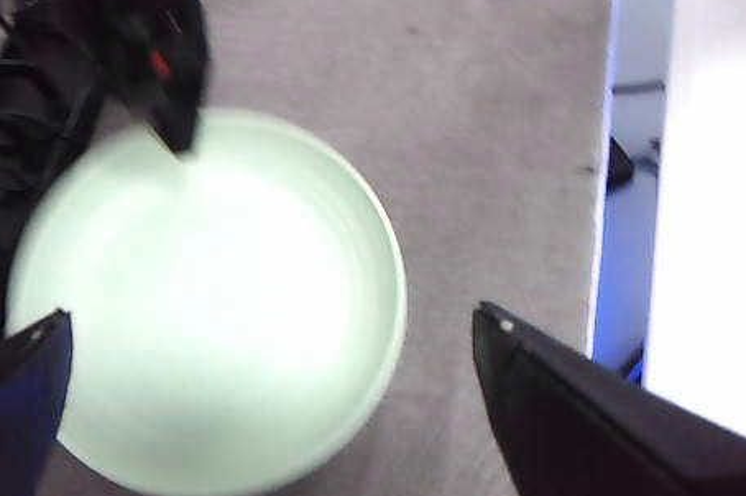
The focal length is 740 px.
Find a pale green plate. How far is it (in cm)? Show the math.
Pixel: (225, 278)
Edges: (132, 128), (292, 479)
Span in the image = √((292 - 132)² + (479 - 128)²) = 386 px
Physical span ≈ 18.7 cm
Distance = focal length · physical span / span in the image = 740 · 18.7 / 386 = 35.8 cm
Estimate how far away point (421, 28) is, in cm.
52.1
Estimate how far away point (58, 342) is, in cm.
12.1
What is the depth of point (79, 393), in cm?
33.1
